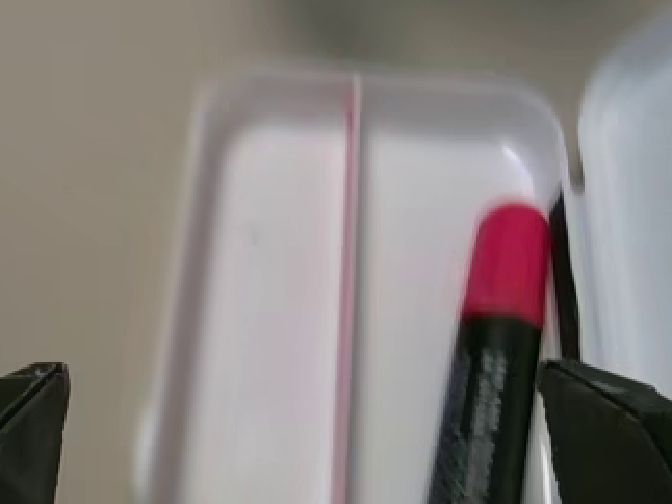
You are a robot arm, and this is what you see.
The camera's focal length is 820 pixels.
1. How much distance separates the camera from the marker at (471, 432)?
about 15.8 cm
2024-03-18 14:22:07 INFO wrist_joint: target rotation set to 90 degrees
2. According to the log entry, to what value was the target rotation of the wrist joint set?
90 degrees
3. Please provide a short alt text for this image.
A red-capped black marker in a white divided tray, viewed between gripper fingers.
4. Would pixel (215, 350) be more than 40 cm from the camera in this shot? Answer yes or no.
no
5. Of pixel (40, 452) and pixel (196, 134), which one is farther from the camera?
pixel (196, 134)
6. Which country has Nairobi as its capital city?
Kenya
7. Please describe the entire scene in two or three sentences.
A white tray with a thin, pinkish divider rests on a beige surface, and a black marker with a red cap lies in its right-hand section. Part of another white object is visible at the right edge. Dark gripper fingers enter the view from the lower left and lower right, and the image is rather blurry.
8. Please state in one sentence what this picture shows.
The picture shows a blurry close-up of a black marker with a red cap lying in a white, divided tray, with dark gripper fingers at the edges of the view.
